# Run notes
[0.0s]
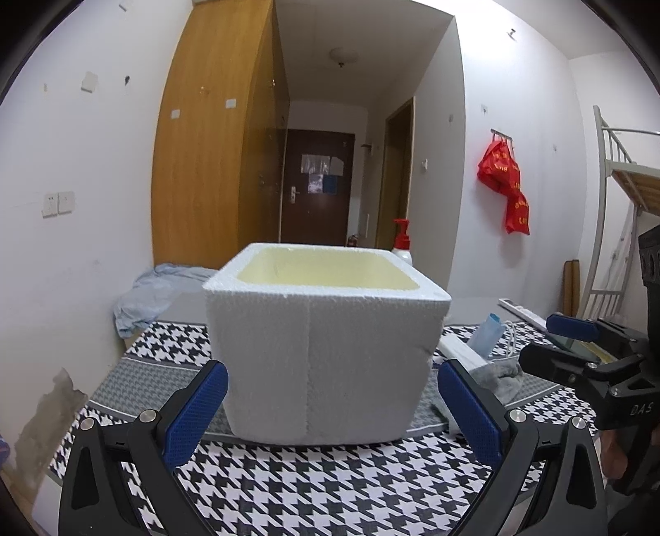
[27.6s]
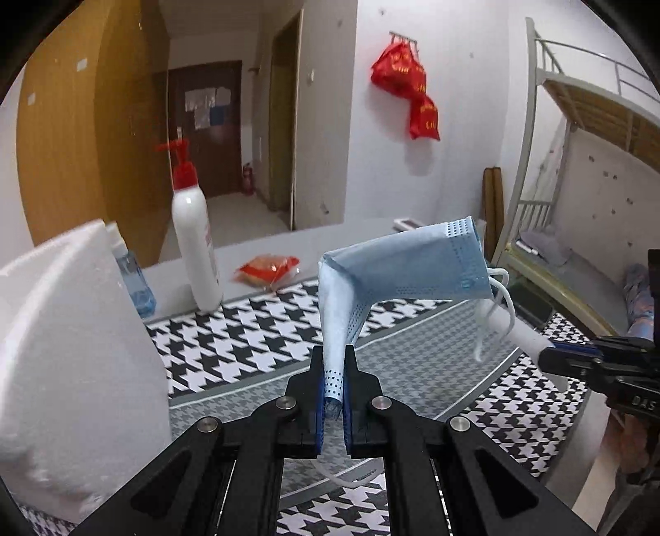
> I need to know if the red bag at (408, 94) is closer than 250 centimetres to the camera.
Yes
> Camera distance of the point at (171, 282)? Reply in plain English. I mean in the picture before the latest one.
Somewhere near 118.0 centimetres.
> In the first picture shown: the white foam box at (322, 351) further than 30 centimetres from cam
No
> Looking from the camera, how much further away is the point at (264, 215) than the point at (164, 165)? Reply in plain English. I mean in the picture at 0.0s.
The point at (264, 215) is 112.4 centimetres farther back.
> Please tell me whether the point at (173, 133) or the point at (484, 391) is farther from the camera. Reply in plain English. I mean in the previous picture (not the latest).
Probably the point at (173, 133).
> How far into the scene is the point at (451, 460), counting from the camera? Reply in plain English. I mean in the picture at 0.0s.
The point at (451, 460) sits about 17.7 centimetres away.
